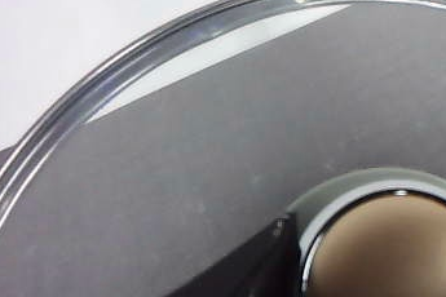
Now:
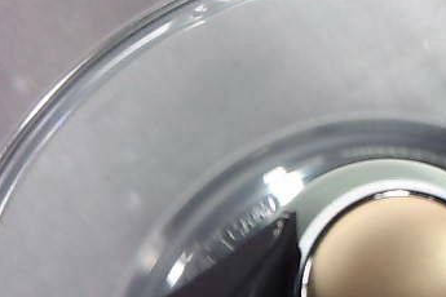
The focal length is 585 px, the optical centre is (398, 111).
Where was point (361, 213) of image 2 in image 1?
moved
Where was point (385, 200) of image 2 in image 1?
moved
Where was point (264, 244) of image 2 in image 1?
on the gripper
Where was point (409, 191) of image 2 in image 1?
moved
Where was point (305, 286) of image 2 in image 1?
moved
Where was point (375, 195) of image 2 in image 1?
moved
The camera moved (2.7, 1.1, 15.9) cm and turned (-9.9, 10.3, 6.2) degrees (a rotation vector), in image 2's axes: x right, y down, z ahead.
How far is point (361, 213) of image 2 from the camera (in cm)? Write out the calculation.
In image 1: it moved, so can't triangulate
Estimated depth ≈ 11.4 cm
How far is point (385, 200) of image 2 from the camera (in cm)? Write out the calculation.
In image 1: it moved, so can't triangulate
Estimated depth ≈ 11.5 cm
